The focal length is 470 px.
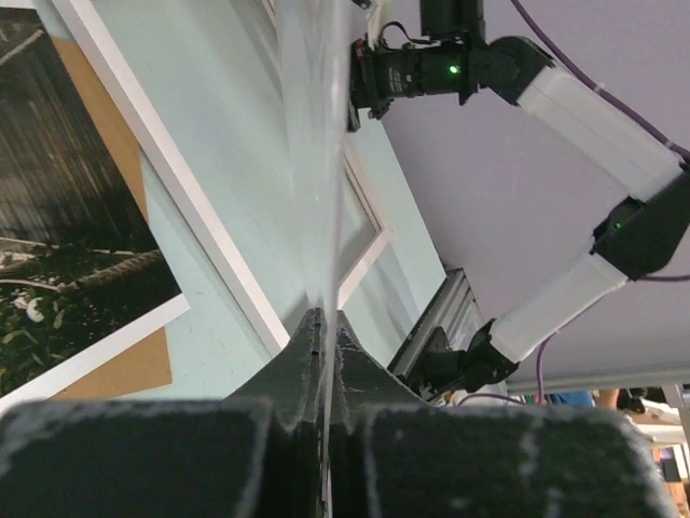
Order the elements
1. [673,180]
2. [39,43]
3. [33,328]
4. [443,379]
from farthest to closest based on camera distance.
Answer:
[443,379] > [673,180] > [39,43] > [33,328]

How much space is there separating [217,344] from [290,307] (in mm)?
118

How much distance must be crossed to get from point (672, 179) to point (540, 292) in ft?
0.657

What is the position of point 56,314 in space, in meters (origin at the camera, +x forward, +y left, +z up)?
(0.333, 0.213, -0.041)

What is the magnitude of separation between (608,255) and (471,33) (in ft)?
0.996

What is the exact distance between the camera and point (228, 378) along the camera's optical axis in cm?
44.7

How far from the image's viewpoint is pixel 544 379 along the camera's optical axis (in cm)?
103.0

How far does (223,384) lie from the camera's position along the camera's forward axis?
1.444 ft

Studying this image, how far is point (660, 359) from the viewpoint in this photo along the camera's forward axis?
3.009 feet

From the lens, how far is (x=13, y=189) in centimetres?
32.9

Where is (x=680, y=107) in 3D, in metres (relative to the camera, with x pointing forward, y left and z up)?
(0.739, -0.527, 0.238)

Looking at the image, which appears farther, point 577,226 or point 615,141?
point 577,226

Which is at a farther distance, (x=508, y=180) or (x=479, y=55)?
(x=508, y=180)

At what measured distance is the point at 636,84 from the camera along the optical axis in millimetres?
750

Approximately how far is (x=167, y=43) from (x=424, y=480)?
55.5 cm

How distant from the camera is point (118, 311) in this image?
1.217ft

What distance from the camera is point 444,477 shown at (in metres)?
0.031

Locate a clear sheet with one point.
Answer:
(311, 162)
